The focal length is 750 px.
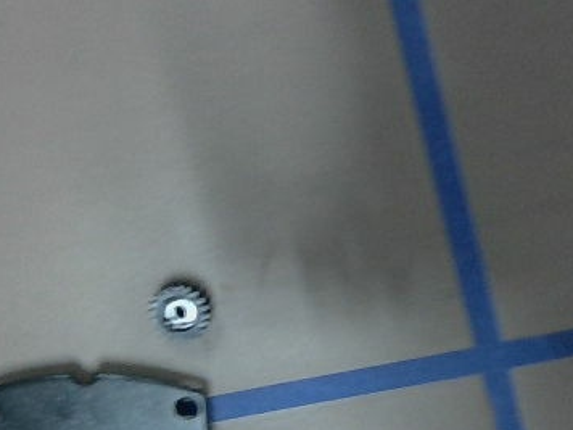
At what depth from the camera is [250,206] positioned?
0.881 ft

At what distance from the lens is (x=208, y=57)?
26.5 cm

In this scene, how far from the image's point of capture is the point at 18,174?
10.70 inches

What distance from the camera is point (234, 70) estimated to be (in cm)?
26.5

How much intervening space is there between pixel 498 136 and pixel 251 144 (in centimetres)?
8.6

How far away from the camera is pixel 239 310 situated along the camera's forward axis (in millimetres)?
272

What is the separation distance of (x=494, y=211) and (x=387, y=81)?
5.9 cm

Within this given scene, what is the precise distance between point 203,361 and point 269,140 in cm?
8.5

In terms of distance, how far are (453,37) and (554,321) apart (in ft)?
0.347

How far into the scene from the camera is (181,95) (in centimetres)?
26.7

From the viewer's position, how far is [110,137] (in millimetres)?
269

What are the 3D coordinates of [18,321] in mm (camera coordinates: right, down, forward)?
(-101, 40, 276)

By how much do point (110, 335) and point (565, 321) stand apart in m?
0.166

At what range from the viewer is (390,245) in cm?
26.7

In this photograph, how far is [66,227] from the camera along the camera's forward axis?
273 millimetres

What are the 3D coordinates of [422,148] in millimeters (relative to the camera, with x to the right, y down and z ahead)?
(47, -23, 264)

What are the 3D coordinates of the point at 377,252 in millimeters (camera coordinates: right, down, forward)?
(32, 13, 268)

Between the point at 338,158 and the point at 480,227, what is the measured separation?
0.182 feet
